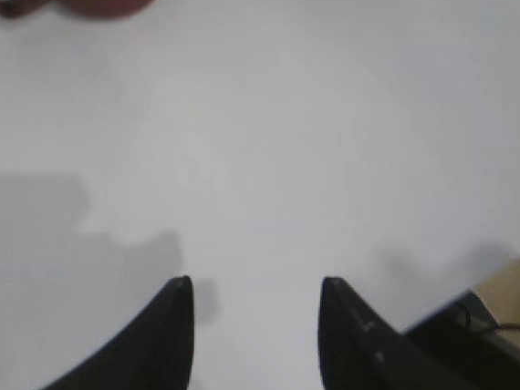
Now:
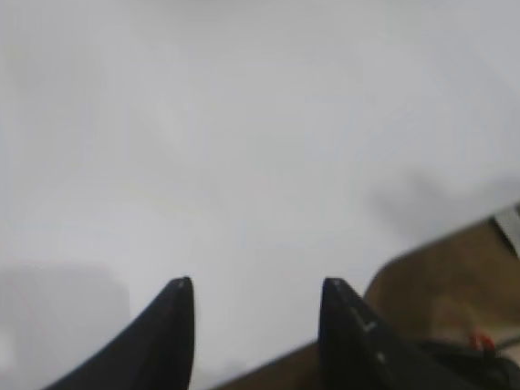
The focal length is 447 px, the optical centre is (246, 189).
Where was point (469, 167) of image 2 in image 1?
[443, 244]
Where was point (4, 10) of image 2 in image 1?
out of view
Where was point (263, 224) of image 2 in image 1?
[227, 346]
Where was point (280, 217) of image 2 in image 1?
[245, 335]
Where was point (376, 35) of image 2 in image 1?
[334, 81]
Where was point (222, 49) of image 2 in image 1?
[155, 121]
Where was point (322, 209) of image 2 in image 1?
[290, 318]
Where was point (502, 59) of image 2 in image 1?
[476, 100]
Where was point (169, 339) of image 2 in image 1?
on the gripper
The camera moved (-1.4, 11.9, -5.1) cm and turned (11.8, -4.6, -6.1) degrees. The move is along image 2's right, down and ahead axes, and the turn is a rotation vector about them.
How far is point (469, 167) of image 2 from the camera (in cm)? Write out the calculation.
In image 1: (443, 244)
Lens distortion: small
Corrected for the turn = (443, 244) rotated by (-11.8, 4.6, 6.1) degrees = (487, 371)
Parallax in y = 371 - 167 = 204 px
Pixels from centre = 371 - 189 = 182 px
Depth = (focal length * move down - pixels from centre * move ahead) / parallax = (447 * 11.9 - 182 * (-5.1)) / 204 = (5319.3 - (-928.2)) / 204 = 6247.5 / 204 = 30.6 cm
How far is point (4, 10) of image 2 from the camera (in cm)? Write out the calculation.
In image 1: out of view, so can't triangulate
Depth: about 35.6 cm
